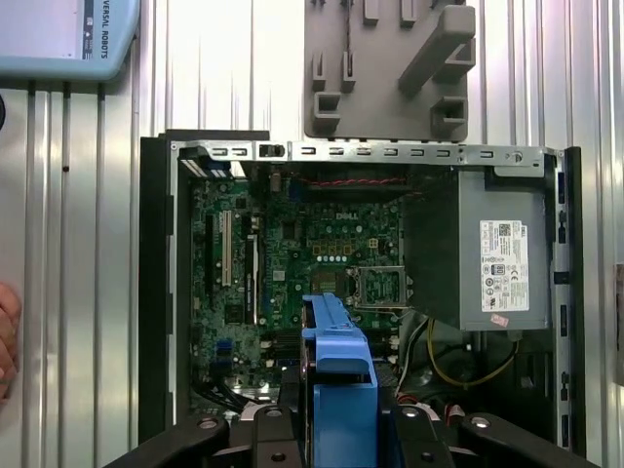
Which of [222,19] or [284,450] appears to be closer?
[284,450]

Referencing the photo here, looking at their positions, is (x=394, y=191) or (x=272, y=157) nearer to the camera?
(x=272, y=157)

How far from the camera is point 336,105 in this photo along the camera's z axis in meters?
0.457

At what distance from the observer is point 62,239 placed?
1.497ft

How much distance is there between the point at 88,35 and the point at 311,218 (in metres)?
0.327

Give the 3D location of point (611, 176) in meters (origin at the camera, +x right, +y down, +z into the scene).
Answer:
(0.403, -0.082, 0.511)

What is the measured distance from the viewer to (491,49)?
50.3cm

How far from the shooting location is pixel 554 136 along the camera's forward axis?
506mm

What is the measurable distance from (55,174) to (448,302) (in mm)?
463

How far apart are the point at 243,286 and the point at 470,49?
1.268ft

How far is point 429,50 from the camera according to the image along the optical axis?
386 millimetres

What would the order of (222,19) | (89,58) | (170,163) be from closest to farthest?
1. (170,163)
2. (89,58)
3. (222,19)

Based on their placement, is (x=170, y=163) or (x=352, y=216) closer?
(x=170, y=163)

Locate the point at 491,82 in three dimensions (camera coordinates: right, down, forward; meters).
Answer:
(0.238, -0.204, 0.502)

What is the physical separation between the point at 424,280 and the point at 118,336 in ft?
1.177

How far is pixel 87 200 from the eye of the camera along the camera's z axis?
1.507 ft

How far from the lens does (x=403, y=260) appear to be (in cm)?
46.4

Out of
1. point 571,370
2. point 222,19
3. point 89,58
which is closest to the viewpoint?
point 571,370

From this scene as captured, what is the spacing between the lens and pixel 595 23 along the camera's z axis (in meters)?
0.516

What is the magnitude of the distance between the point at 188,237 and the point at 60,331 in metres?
0.205

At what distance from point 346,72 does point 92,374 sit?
467mm

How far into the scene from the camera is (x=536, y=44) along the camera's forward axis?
50.8 centimetres

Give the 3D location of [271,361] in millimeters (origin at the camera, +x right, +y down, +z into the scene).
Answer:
(-43, 137, 433)
